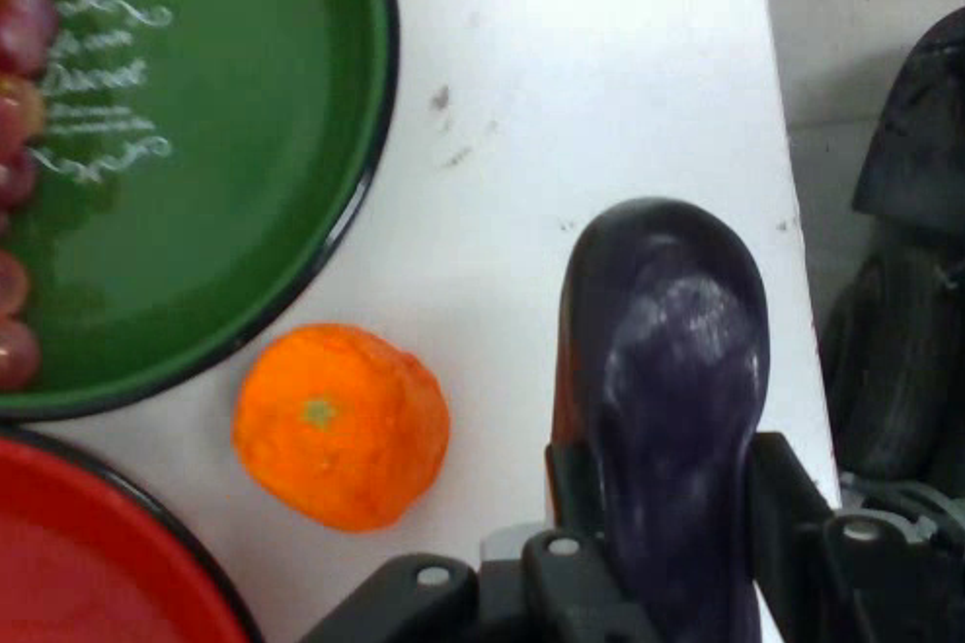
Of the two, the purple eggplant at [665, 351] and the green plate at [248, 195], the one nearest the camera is the purple eggplant.
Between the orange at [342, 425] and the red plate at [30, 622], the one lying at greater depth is the red plate.
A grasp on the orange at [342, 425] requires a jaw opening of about 6 cm.
